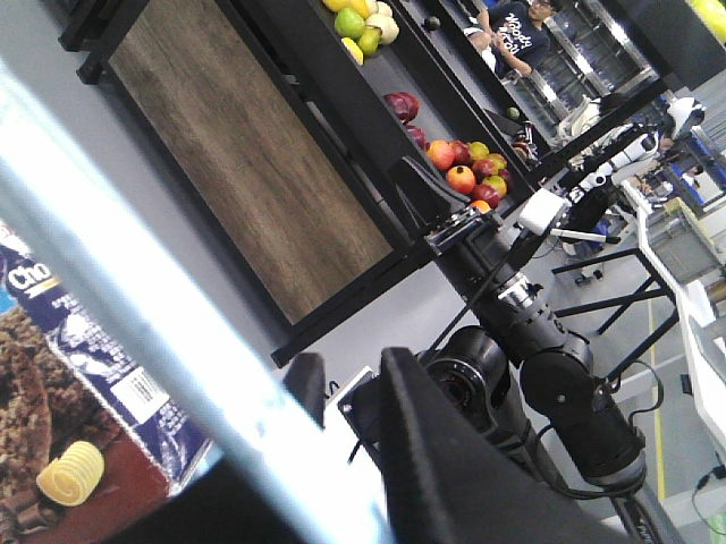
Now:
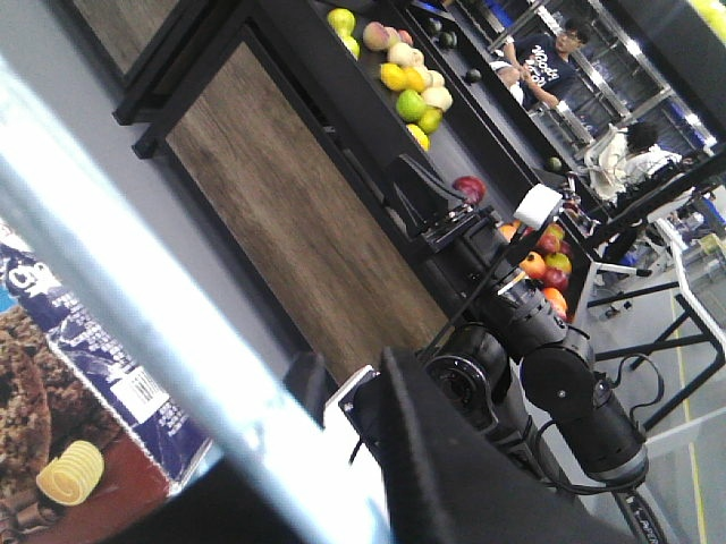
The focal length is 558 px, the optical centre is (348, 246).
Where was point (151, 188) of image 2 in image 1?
[94, 111]
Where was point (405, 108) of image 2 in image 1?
[342, 24]
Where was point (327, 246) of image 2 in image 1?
[264, 163]
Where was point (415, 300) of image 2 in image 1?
[348, 213]
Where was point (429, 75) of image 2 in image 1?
[375, 5]
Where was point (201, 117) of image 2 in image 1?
[141, 36]
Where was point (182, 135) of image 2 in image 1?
[124, 56]
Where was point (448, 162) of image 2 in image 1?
[388, 85]
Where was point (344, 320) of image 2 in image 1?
[282, 238]
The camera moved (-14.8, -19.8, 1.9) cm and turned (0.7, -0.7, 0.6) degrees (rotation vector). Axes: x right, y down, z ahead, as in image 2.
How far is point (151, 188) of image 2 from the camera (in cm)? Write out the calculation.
In image 1: (94, 111)
Lens distortion: small
Corrected for the turn = (94, 111) rotated by (-0.7, 0.7, -0.6) degrees = (102, 122)
Shift in y = 122 − 188 = -66 px
Pixels from centre = 122 − 246 = -124 px
Depth = (focal length × move down − pixels from centre × move ahead) ÷ shift = (558 × (-19.8) − (-124) × 1.9) ÷ (-66) = (-11048.4 − (-235.6)) ÷ (-66) = -10812.8 ÷ (-66) = 163.8 cm
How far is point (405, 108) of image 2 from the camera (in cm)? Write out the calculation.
In image 1: (342, 24)
Lens distortion: small
Corrected for the turn = (342, 24) rotated by (-0.7, 0.7, -0.6) degrees = (347, 32)
Shift in y = 32 − 108 = -76 px
Pixels from centre = 32 − 246 = -214 px
Depth = (focal length × move down − pixels from centre × move ahead) ÷ shift = (558 × (-19.8) − (-214) × 1.9) ÷ (-76) = (-11048.4 − (-406.6)) ÷ (-76) = -10641.8 ÷ (-76) = 140.0 cm
